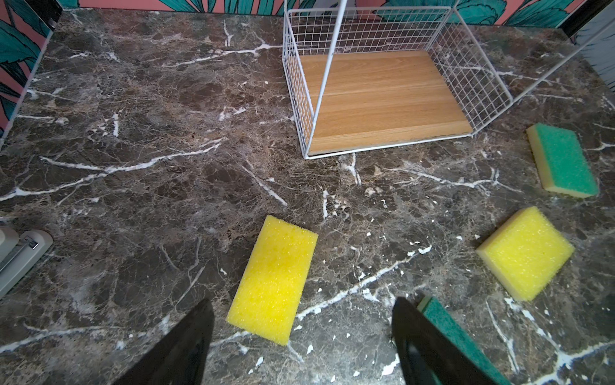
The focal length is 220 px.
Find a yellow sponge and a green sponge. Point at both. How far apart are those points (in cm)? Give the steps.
Yellow sponge: at (266, 302), depth ~ 23.3 cm
Green sponge: at (554, 154), depth ~ 35.8 cm
Gap across the image ~ 48.7 cm
Depth gap = 35.8 - 23.3 = 12.5 cm
Distance = sqrt(gap across the image**2 + depth gap**2) = sqrt(48.7**2 + 12.5**2) = 50.3 cm
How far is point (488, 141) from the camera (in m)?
0.38
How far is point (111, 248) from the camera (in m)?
0.26
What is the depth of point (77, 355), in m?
0.22
